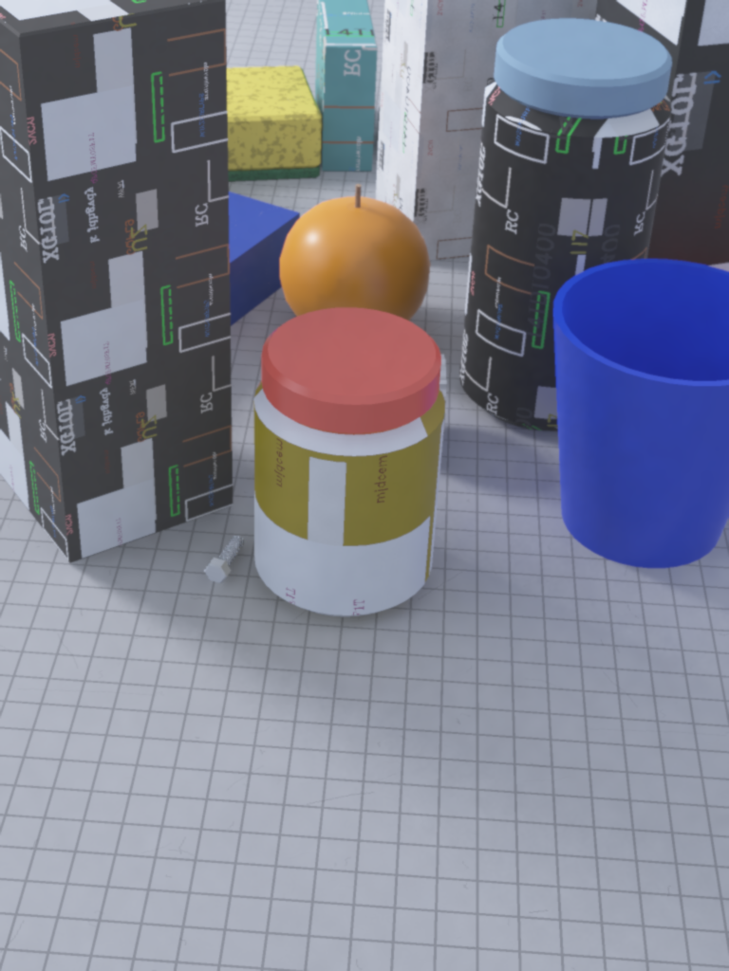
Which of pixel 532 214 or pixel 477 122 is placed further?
pixel 477 122

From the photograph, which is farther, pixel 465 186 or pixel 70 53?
pixel 465 186

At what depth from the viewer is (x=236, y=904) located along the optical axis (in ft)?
1.451

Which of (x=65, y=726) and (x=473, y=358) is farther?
(x=473, y=358)

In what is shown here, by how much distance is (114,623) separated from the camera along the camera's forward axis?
1.759 ft

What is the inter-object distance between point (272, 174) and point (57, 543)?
323mm

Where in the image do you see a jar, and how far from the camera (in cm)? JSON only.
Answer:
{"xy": [556, 195], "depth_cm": 57.3}

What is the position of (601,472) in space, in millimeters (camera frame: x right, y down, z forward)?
(85, -5, 550)

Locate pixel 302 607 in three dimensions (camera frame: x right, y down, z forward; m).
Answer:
(-0.022, 0.043, 0.537)

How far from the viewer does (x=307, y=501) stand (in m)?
0.509

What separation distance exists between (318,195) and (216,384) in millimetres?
283

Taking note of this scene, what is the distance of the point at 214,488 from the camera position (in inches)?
22.88

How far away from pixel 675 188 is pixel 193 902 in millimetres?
365

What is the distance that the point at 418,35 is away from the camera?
27.38 inches

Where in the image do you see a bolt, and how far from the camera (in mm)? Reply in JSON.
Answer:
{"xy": [223, 561], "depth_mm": 553}

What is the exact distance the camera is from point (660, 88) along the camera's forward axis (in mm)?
564

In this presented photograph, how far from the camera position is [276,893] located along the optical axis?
44.6cm

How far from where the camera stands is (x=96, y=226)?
0.491 meters

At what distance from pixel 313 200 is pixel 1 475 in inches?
10.85
